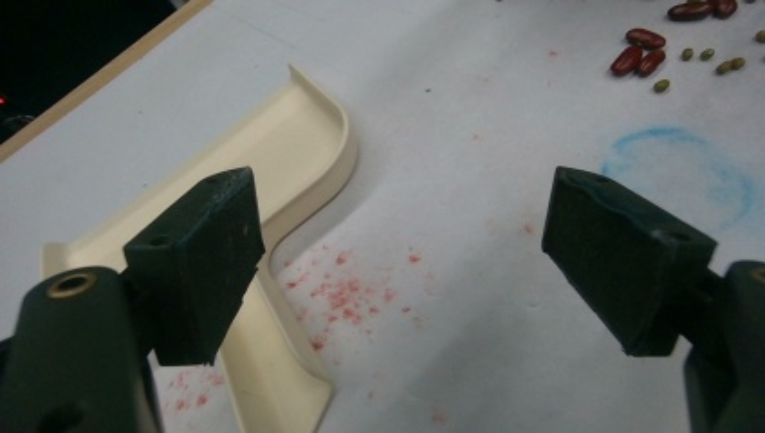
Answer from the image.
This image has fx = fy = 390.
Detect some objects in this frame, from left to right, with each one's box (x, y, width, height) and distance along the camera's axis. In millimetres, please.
cream plastic dustpan: [41, 67, 316, 366]; 214 mm
red kidney bean: [610, 47, 32, 29]; 171 mm
red kidney bean: [626, 29, 40, 20]; 174 mm
red kidney bean: [635, 51, 31, 27]; 167 mm

